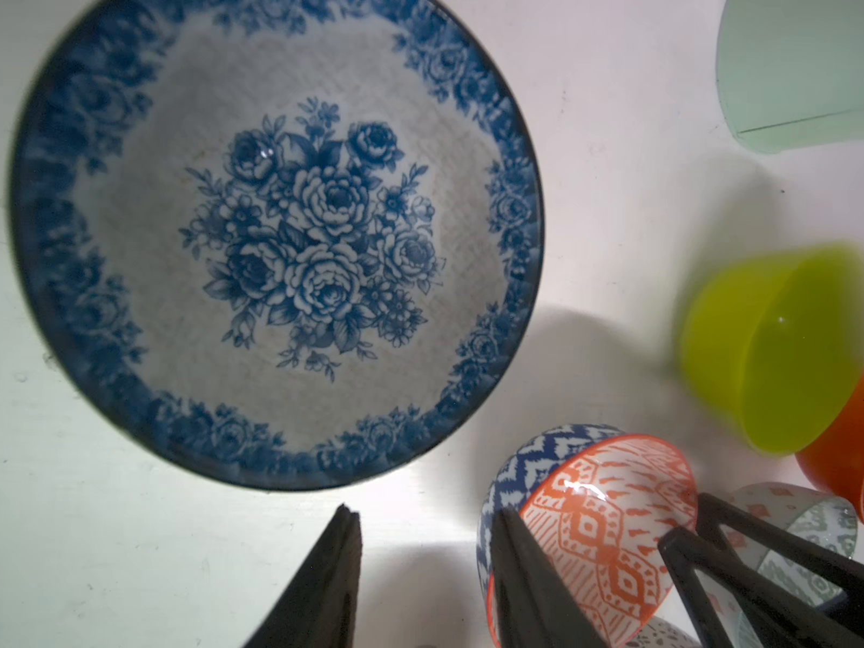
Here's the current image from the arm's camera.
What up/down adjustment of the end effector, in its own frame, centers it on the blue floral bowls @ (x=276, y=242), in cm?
5.6 up

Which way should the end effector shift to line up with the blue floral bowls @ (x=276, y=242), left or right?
left

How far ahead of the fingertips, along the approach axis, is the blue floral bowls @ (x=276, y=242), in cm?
5.3

